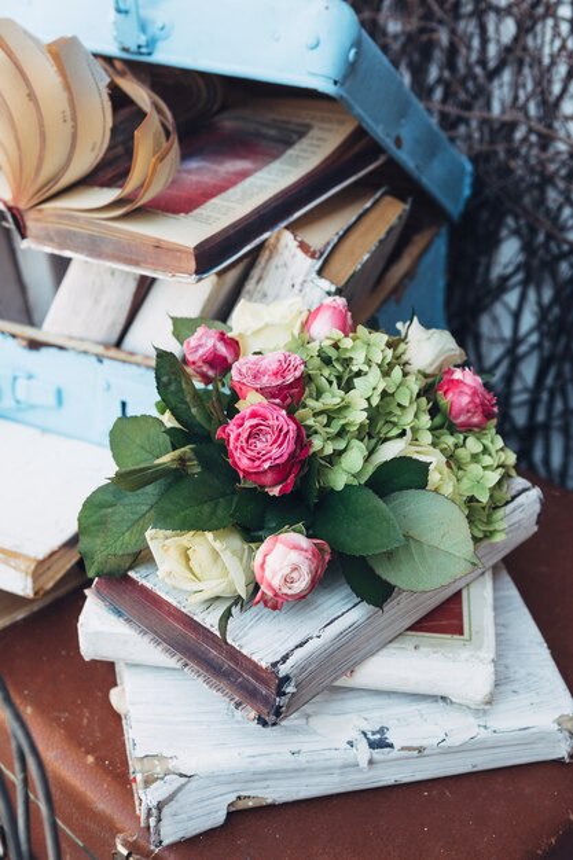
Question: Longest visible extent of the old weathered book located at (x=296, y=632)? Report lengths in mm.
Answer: It's 210 mm long.

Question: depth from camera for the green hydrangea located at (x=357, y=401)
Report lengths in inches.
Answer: 27.8 in or so.

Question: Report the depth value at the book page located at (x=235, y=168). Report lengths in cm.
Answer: Somewhere near 89.8 cm.

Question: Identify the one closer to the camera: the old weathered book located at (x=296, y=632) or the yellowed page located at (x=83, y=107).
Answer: The old weathered book.

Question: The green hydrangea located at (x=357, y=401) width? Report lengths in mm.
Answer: Somewhere near 86 mm.

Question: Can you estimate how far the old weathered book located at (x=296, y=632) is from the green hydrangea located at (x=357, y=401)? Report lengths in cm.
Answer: Best guess: 12.8 cm.

